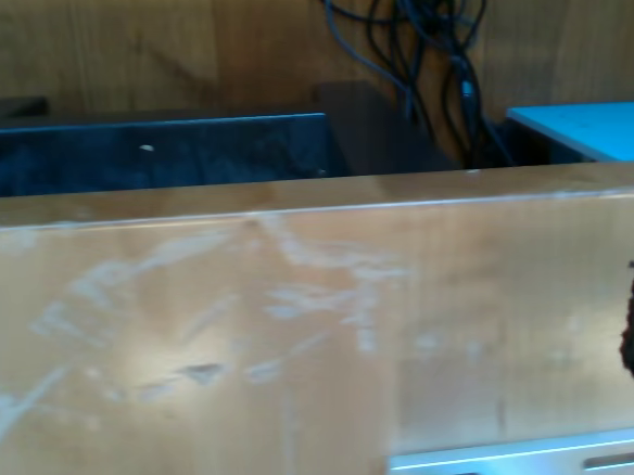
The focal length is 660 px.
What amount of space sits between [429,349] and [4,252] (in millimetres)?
174

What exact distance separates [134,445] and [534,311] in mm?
180

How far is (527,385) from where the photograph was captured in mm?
292

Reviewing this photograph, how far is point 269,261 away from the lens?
0.868 feet

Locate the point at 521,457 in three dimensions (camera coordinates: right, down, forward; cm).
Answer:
(9.1, 9.8, 29.6)

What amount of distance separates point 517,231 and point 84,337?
0.590 ft

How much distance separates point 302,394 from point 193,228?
8.7cm

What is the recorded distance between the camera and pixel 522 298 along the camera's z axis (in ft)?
0.91

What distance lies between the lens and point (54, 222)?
0.839 ft

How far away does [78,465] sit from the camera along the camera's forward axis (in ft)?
0.95

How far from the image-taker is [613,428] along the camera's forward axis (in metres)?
0.30

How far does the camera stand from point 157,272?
261mm

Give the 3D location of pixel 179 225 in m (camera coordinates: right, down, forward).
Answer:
(-0.053, -0.005, 0.255)

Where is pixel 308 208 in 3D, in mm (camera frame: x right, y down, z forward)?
(-3, -11, 259)

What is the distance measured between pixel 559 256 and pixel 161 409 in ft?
0.58

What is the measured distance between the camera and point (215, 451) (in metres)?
0.29

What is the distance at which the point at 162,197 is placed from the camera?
0.27 metres

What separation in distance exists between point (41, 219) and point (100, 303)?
39 mm
